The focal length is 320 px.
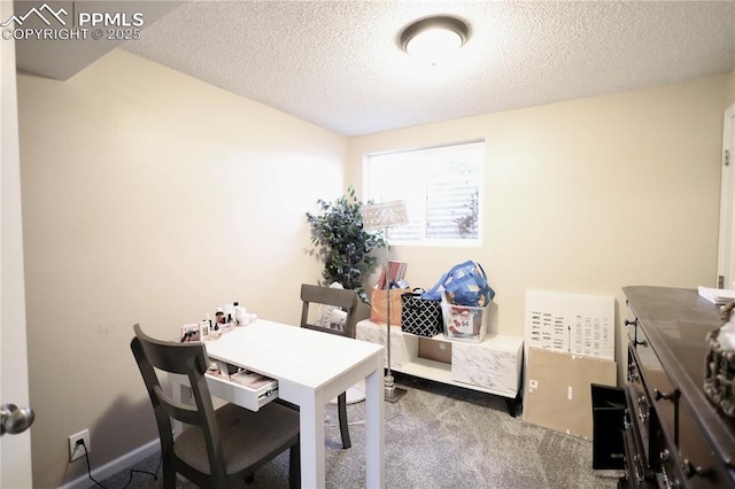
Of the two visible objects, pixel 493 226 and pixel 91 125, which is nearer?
pixel 91 125

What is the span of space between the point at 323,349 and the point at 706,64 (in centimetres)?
272

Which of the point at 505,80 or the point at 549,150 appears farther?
the point at 549,150

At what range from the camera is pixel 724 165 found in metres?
2.00

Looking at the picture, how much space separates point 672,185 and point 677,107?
51cm

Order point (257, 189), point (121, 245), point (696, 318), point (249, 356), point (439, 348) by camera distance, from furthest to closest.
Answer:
point (439, 348)
point (257, 189)
point (121, 245)
point (249, 356)
point (696, 318)

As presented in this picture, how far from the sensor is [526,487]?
1695 mm

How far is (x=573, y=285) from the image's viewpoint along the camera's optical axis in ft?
8.09

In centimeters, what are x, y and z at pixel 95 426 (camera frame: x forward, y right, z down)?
(173, -145, 97)

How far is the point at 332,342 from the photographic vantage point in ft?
5.45

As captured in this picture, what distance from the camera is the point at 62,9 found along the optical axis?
1.10 meters

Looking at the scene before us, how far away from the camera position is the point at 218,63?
1921mm

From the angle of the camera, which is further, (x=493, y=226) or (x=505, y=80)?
(x=493, y=226)

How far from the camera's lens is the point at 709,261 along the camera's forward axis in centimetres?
207

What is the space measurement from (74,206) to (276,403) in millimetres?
1435

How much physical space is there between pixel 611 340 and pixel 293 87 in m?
2.86

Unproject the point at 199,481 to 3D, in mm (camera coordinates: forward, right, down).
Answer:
(1236, -645, 909)

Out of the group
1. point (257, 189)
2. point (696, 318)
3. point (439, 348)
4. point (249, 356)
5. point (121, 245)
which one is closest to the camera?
point (696, 318)

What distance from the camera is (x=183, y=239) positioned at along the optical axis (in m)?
2.06

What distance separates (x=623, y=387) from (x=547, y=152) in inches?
68.5

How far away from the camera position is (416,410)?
245 centimetres

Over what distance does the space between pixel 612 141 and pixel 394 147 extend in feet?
5.74

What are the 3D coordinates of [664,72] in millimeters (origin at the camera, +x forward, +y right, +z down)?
(1980, 1823, -1054)
